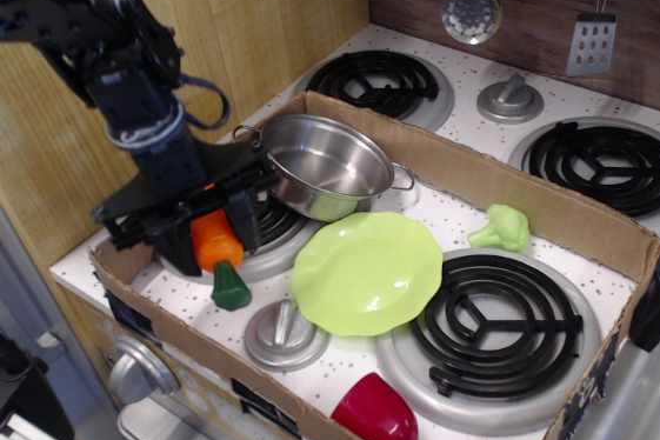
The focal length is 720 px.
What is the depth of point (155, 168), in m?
0.37
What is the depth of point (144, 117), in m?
0.34
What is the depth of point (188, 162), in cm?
37.4
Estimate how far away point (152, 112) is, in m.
0.34
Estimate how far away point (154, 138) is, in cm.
34.6
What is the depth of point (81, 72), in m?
0.34
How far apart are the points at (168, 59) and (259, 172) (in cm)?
8.8
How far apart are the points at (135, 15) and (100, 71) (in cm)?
3.6
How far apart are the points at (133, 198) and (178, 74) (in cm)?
7.7
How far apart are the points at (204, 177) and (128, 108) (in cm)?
5.9
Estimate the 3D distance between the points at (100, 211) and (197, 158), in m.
0.06
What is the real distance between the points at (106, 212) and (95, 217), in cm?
0.6
